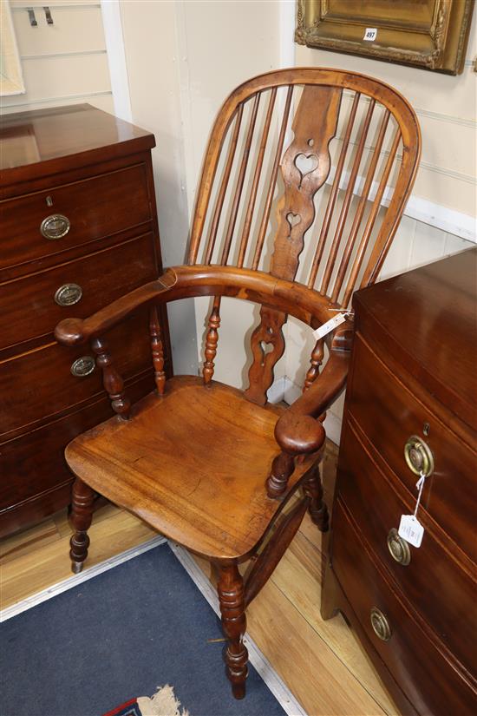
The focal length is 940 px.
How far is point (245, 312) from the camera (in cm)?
248.4
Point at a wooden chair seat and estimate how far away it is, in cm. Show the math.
Position in the image: (189, 466)
Edges: (76, 438), (295, 483)
Size in pixels = sqrt((295 - 76)**2 + (483 - 438)**2) = 224 px
True size ~ 44.7 cm
Distance = focal length * true size / size in pixels = 940 * 44.7 / 224 = 187.6 cm
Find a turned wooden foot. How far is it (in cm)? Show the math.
Position in the image: (234, 627)
Edges: (229, 566), (239, 698)
Size in pixels = sqrt((239 - 229)**2 + (698 - 566)**2) = 132 px
True size ~ 25.2 cm
Distance = focal length * true size / size in pixels = 940 * 25.2 / 132 = 179.5 cm
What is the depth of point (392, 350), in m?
1.503
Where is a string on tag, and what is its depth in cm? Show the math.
Position in the image: (420, 493)
Edges: (414, 516), (422, 472)
Size in pixels = sqrt((422 - 414)**2 + (516 - 472)**2) = 45 px
True size ~ 7.1 cm
Distance = focal length * true size / size in pixels = 940 * 7.1 / 45 = 148.3 cm
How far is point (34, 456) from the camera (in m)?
2.112
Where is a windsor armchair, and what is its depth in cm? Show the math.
Position in the image: (225, 428)
Edges: (233, 693), (342, 72)
Size in pixels = sqrt((342 - 233)**2 + (693 - 72)**2) = 630 px
True size ~ 129.1 cm
Distance = focal length * true size / size in pixels = 940 * 129.1 / 630 = 192.6 cm
